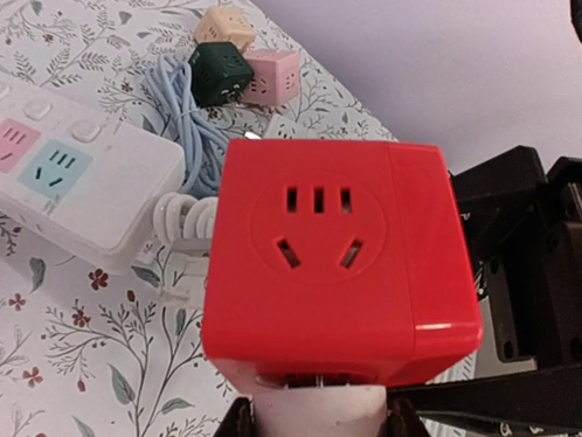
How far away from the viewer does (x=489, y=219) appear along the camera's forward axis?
5.59 inches

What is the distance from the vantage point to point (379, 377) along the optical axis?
0.289ft

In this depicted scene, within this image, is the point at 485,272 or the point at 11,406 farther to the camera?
the point at 11,406

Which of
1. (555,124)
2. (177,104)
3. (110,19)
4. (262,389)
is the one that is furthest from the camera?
(555,124)

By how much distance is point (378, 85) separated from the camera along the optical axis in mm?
720

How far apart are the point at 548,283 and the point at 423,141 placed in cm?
67.4

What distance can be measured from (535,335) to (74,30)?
50.5 cm

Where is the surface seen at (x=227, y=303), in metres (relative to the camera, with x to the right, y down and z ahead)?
(-0.013, 0.017, 0.079)

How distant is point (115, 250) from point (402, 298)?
13.9 cm

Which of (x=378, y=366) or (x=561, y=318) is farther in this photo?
(x=561, y=318)

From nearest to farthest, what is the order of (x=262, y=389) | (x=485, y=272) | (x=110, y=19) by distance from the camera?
(x=262, y=389), (x=485, y=272), (x=110, y=19)

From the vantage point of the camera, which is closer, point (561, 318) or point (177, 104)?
point (561, 318)

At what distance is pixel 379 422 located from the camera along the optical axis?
82mm

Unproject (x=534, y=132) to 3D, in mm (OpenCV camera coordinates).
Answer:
(455, -162, 639)

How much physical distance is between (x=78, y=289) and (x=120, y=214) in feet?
0.444

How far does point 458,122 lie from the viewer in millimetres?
694

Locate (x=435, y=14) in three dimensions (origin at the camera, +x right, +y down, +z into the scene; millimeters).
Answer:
(245, -354, 596)

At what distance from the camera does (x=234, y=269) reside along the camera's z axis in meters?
0.083

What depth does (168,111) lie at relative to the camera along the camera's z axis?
1.355 feet

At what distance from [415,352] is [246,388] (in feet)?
0.155

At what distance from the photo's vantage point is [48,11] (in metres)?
0.371

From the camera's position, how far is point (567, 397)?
0.086 metres

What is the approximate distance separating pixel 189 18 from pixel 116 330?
44.5 cm
